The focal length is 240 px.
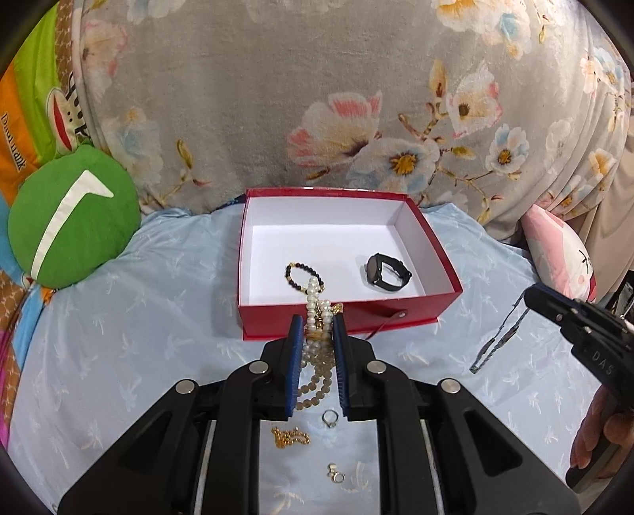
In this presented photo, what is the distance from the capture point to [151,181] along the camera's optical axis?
1.484 feet

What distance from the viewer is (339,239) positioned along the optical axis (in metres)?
0.491

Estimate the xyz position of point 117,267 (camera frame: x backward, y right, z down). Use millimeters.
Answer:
(-379, -414, 21)

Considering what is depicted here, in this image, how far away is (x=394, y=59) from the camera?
1.012 ft

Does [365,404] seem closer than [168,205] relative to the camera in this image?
Yes

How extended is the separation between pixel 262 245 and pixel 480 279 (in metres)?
0.504

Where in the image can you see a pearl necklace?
(317, 309)

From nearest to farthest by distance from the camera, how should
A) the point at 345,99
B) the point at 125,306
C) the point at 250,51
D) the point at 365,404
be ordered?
1. the point at 365,404
2. the point at 250,51
3. the point at 125,306
4. the point at 345,99

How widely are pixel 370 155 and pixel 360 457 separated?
0.536m

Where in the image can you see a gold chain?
[289,435]

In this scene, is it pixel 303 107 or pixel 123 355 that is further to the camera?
pixel 303 107

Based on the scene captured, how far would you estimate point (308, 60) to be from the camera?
1.012 ft

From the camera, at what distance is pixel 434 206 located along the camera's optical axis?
1.985 feet

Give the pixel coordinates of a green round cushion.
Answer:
(72, 221)

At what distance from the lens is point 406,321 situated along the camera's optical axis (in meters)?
0.371

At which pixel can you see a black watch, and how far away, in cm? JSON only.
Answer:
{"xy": [386, 273], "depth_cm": 44.5}

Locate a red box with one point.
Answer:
(348, 316)

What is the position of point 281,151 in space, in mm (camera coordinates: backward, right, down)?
(-458, -71, -213)

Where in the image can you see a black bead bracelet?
(302, 275)

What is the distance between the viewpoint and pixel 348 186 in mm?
561

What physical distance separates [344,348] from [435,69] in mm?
505

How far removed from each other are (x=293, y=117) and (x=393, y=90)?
0.645 feet

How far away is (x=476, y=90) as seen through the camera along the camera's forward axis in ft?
1.131
